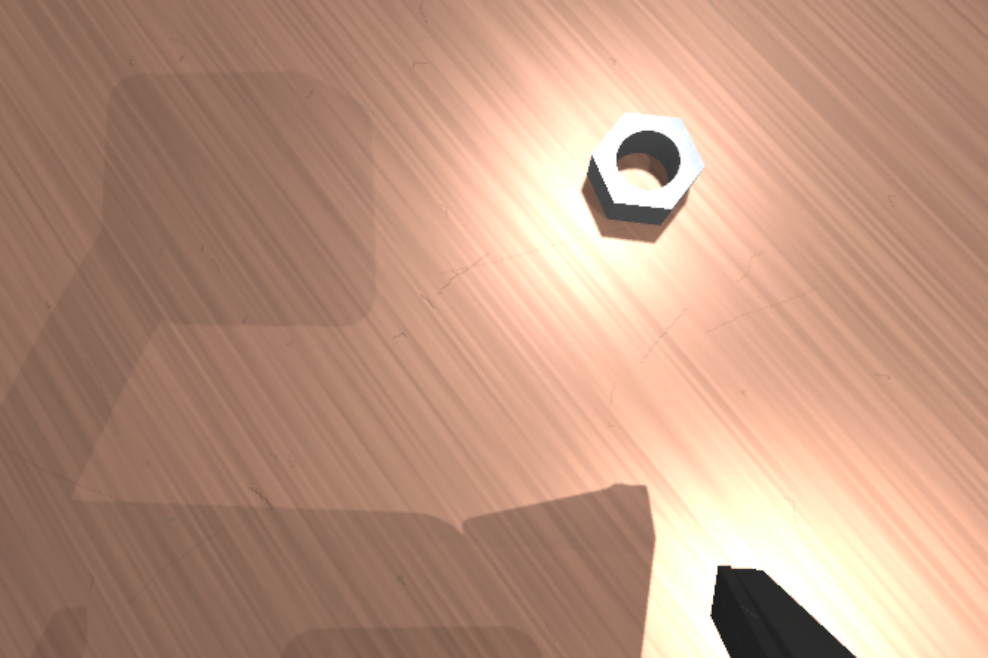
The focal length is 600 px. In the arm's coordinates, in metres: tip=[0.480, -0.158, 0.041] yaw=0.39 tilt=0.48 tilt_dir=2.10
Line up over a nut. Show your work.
Nut: at (655, 144)
Spot straight below the gripper: (394, 547)
Gap right in the picture: about 0.045 m
Gap up in the picture: about 0.068 m
Picture right, in the arm's axes = (cos(yaw), sin(yaw)) = (cos(0.39), sin(0.39)) = (0.925, 0.380)
Picture up, in the arm's axes = (-sin(yaw), cos(yaw)) = (-0.380, 0.925)
Move = gap right * picture right + gap up * picture up = 0.045 * (0.925, 0.380) + 0.068 * (-0.380, 0.925) = (0.016, 0.080) m
New position = tip + move = (0.480, -0.158) + (0.016, 0.080) = (0.496, -0.078) m
Distance to move = sqrt(0.016^2 + 0.080^2) = 0.082 m
Lined up before moving (within 0.02 m)? 0.082 >= 0.02, so no
